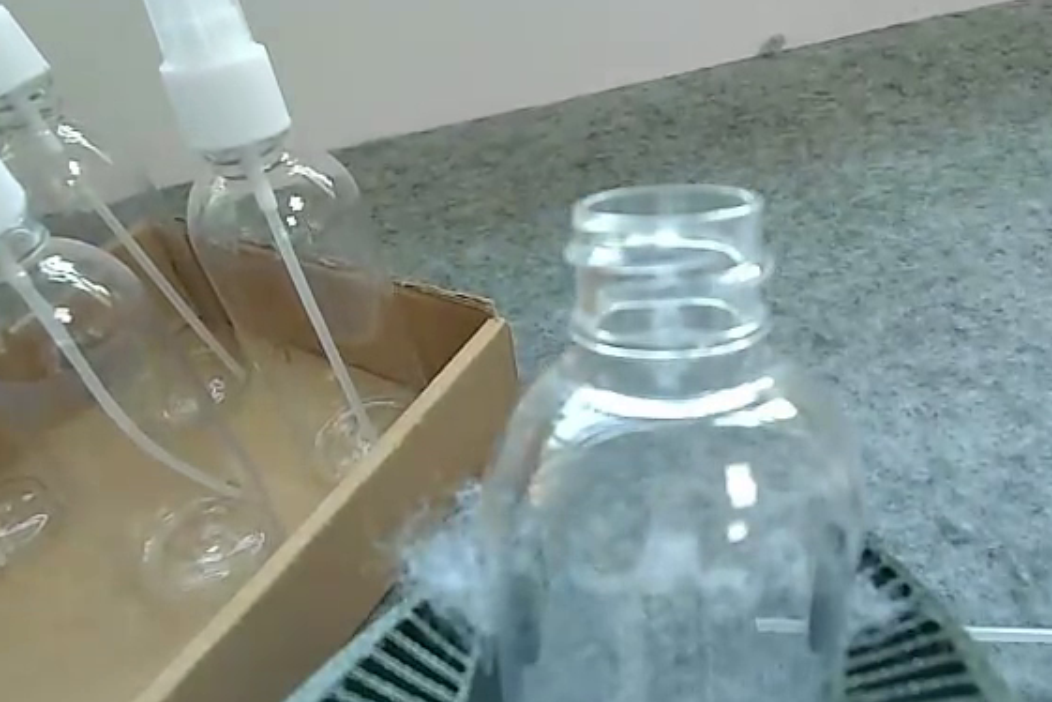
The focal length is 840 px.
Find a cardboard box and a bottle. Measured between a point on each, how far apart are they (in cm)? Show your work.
Cardboard box: pixel (115, 689), depth ≈ 21.0 cm
Bottle: pixel (272, 211), depth ≈ 19.1 cm
Difference in the image plane ≈ 12.2 cm
Depth difference = 21.0 − 19.1 = 1.9 cm
Distance = √(difference in the image plane² + depth difference²) = √(12.2² + 1.9²) = 12.3 cm
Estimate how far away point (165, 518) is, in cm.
24.8
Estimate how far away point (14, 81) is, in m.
0.202
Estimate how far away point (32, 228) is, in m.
0.168
